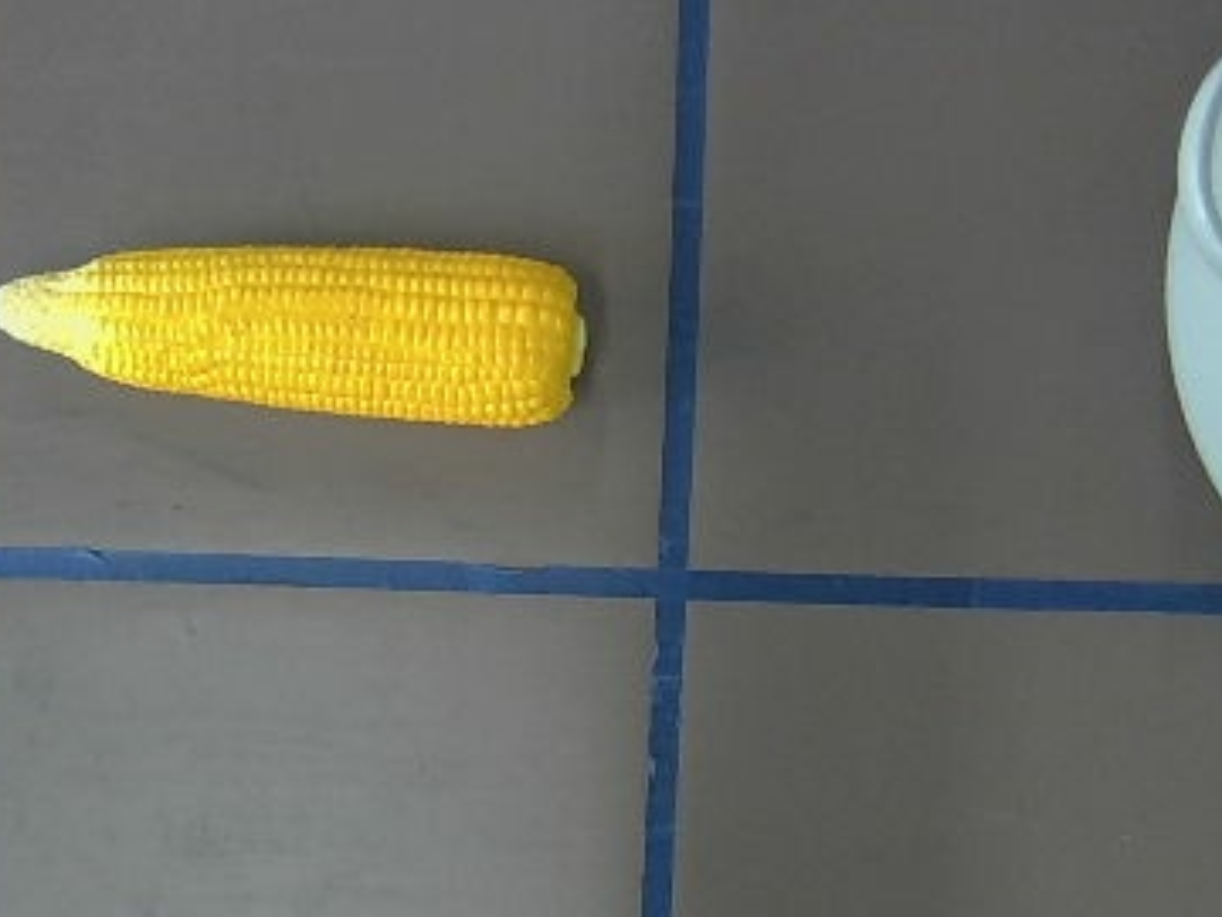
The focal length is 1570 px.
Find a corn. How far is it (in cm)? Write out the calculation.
Location: (415, 334)
Opposite edges: (282, 404), (293, 245)
Size in pixels = √((293 - 282)² + (404 - 245)²) = 159 px
True size ≈ 4.7 cm
Depth = focal length · true size / size in pixels = 1570 · 4.7 / 159 = 46.4 cm
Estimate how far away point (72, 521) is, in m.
0.516
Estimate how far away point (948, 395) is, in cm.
50.4
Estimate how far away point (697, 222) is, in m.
0.503
